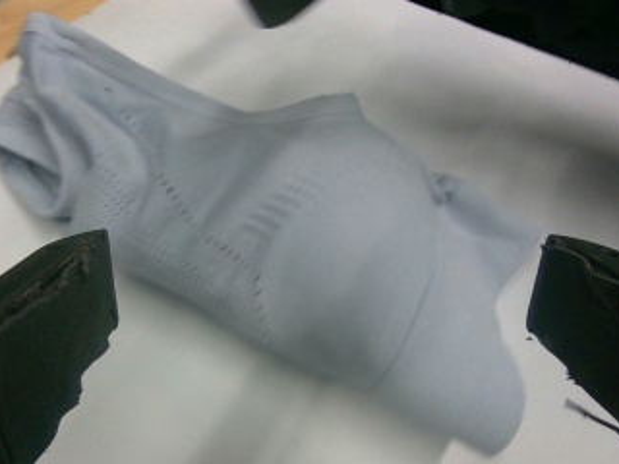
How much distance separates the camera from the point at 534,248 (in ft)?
0.903

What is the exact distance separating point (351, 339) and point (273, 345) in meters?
0.036

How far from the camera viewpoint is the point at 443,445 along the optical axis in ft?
0.668

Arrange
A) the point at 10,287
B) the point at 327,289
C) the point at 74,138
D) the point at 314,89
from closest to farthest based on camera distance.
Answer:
the point at 10,287 < the point at 327,289 < the point at 74,138 < the point at 314,89

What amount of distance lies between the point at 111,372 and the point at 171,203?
0.087 m

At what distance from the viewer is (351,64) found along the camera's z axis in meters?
0.349

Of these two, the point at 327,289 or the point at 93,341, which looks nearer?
the point at 93,341

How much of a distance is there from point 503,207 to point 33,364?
28.6cm

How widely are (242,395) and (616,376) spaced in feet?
0.534

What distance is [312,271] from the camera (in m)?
0.188

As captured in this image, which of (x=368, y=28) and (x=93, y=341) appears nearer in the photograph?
(x=93, y=341)

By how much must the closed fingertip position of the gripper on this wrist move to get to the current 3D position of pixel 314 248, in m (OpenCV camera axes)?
(-0.001, 0.005, 0.078)

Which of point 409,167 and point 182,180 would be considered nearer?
point 182,180

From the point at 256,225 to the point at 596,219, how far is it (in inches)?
9.48

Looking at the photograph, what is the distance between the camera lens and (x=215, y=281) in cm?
19.4

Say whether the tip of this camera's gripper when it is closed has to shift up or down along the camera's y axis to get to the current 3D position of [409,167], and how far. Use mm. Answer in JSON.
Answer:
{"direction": "up", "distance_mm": 37}

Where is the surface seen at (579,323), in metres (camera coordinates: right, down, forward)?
(0.049, 0.017, 0.079)

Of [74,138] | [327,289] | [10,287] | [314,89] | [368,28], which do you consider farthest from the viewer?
[368,28]

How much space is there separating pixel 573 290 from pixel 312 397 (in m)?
0.152

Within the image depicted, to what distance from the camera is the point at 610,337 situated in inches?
2.88

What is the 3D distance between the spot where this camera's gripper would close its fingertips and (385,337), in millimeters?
91

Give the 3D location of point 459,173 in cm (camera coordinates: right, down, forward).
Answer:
(10.4, -4.1, 30.0)

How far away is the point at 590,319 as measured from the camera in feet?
0.251

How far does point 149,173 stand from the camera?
20.8 centimetres

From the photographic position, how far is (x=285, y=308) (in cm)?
18.8

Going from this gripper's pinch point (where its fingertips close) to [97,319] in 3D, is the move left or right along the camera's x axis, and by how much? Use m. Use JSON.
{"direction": "left", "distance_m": 0.042}

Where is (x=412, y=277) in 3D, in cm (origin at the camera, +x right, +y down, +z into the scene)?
(4.7, 2.1, 19.6)
